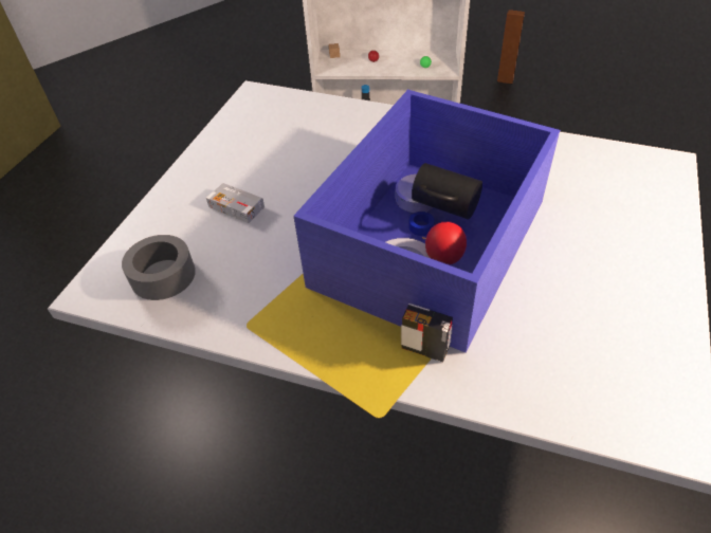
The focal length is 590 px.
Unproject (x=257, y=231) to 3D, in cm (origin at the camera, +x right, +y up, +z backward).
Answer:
(-18.5, 6.8, -114.1)

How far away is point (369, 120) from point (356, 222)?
372mm

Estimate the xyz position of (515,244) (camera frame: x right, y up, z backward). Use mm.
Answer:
(279, 38, -1023)

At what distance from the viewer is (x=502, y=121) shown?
1.067 m

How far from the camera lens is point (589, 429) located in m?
0.834

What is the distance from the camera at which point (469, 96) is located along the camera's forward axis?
2517 mm

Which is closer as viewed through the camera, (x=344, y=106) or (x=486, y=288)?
(x=486, y=288)

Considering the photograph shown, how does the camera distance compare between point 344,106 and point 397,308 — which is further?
point 344,106

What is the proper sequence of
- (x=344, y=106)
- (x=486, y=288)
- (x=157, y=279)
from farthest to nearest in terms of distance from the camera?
(x=344, y=106) → (x=157, y=279) → (x=486, y=288)

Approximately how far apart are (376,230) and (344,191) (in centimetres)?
13.6

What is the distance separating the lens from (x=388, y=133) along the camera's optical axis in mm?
1101

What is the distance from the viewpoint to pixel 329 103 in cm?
142.8

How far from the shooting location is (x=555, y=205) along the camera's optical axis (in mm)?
1152

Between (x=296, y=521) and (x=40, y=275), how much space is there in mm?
1161

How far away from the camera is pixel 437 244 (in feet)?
3.113

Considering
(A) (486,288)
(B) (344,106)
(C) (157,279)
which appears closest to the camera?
(A) (486,288)

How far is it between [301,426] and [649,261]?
922mm

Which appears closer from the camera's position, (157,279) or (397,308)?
(397,308)

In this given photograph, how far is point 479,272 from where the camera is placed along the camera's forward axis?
819 mm

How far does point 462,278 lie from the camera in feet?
2.674

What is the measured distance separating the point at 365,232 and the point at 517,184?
313 mm

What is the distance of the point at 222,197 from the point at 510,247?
1.840ft

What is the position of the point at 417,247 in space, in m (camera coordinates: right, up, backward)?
(0.107, 0.032, -1.021)
